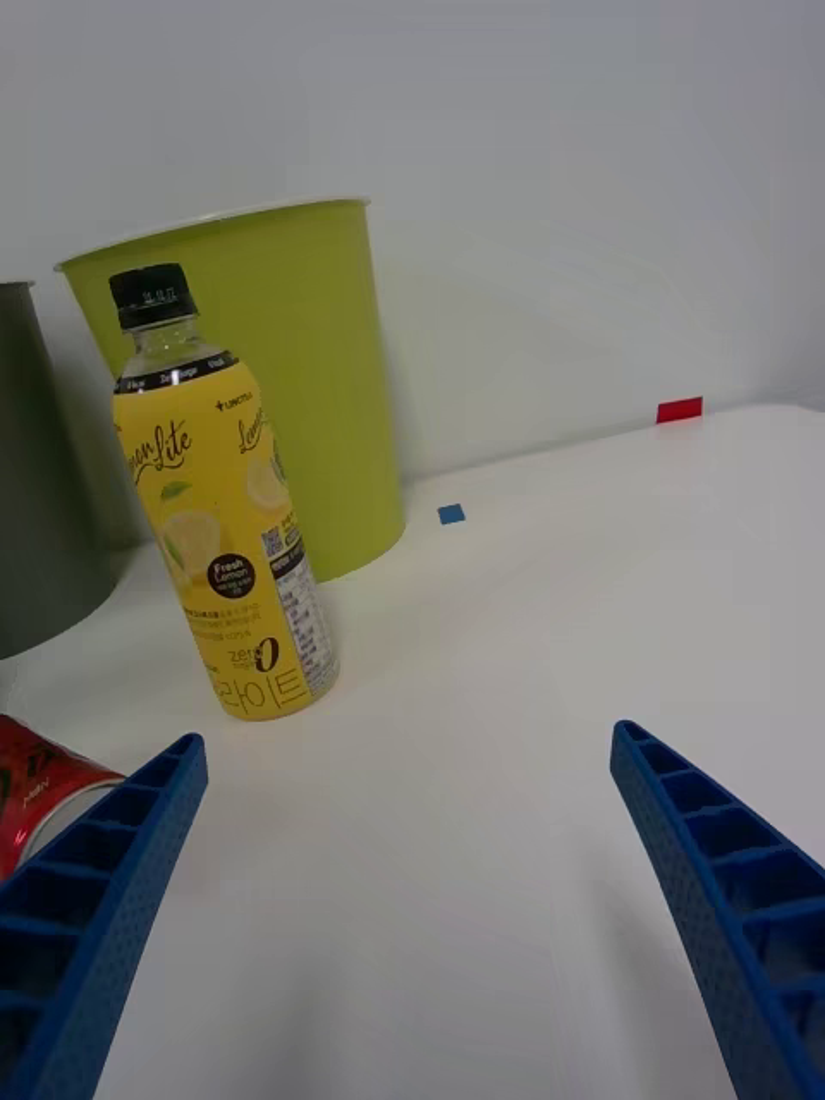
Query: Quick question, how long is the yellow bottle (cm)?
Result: About 20.5 cm.
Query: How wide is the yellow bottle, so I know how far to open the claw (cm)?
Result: About 6.1 cm.
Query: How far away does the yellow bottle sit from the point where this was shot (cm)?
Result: About 28.5 cm.
